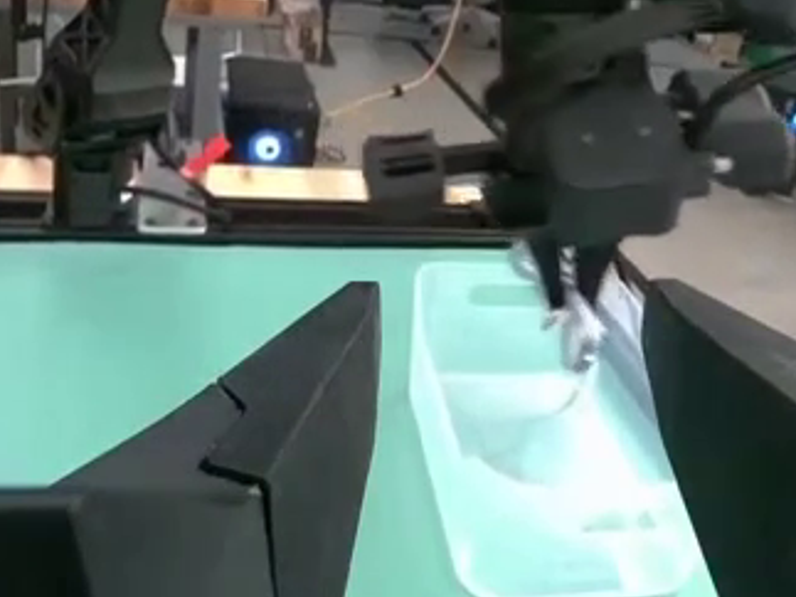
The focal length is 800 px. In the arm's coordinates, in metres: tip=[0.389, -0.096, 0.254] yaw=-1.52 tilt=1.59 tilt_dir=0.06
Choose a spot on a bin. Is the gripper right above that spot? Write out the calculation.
Bin: at (533, 465)
Spot straight below the gripper: below the picture
Error right in the picture ≈ 0.073 m
Error up in the picture ≈ 0.268 m
Picture right, in the arm's axes = (cos(yaw), sin(yaw)) = (cos(-1.52), sin(-1.52)) = (0.051, -0.999)
Picture up, in the arm's axes = (-sin(yaw), cos(yaw)) = (0.999, 0.051)
Move = error right × picture right + error up × picture up = 0.073 × (0.051, -0.999) + 0.268 × (0.999, 0.051) = (0.271, -0.059) m
Target = tip + move = (0.389, -0.096) + (0.271, -0.059) = (0.660, -0.155) m
Distance to move = √(0.271² + (-0.059)²) = 0.277 m
Lined up (within 0.02 m)? 0.277 ≥ 0.02, so no
